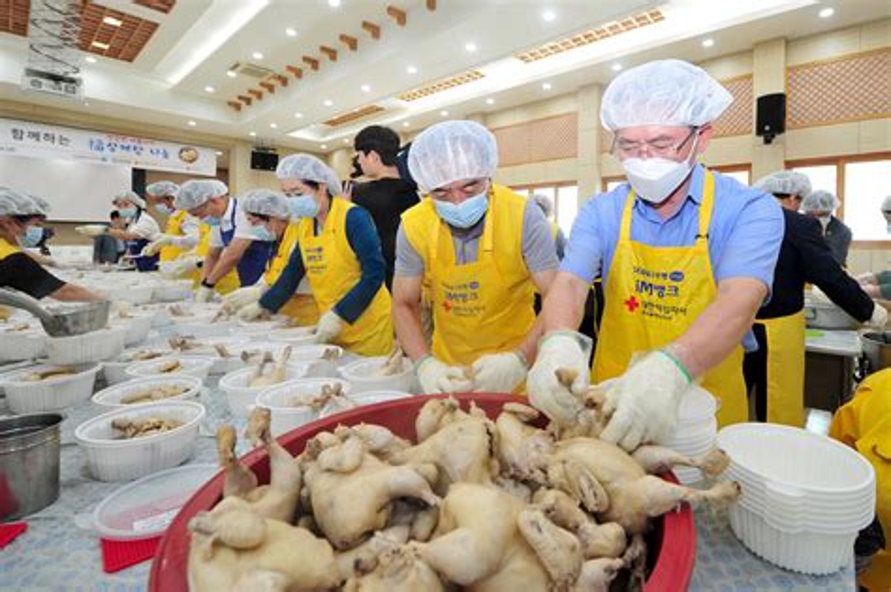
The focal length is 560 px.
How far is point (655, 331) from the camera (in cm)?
111.7
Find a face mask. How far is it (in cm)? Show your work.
Position in the image: (658, 175)
Edges: (628, 181), (694, 162)
Size in the image = sqrt((694 - 628)**2 + (181 - 162)**2) = 69 px
Actual size ~ 13.0 cm
Distance from the camera = focal length * actual size / size in the image = 560 * 13.0 / 69 = 105.5 cm
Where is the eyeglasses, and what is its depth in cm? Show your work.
Position in the image: (649, 145)
Edges: (609, 149), (698, 130)
Size in the image = sqrt((698 - 609)**2 + (149 - 130)**2) = 91 px
Actual size ~ 17.1 cm
Distance from the camera = focal length * actual size / size in the image = 560 * 17.1 / 91 = 105.2 cm
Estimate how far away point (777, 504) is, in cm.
62.6
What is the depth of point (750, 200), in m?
1.02
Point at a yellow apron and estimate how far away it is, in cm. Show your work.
Position in the image: (664, 307)
Edges: (628, 194), (720, 425)
Size in the image = sqrt((720 - 628)**2 + (425 - 194)**2) = 249 px
Actual size ~ 49.8 cm
Distance from the camera = focal length * actual size / size in the image = 560 * 49.8 / 249 = 112.0 cm
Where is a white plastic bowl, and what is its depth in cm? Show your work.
Position in the image: (140, 448)
Edges: (87, 455), (203, 416)
Size in the image = sqrt((203 - 87)**2 + (455 - 416)**2) = 122 px
Actual size ~ 18.2 cm
Distance from the camera = focal length * actual size / size in the image = 560 * 18.2 / 122 = 83.5 cm
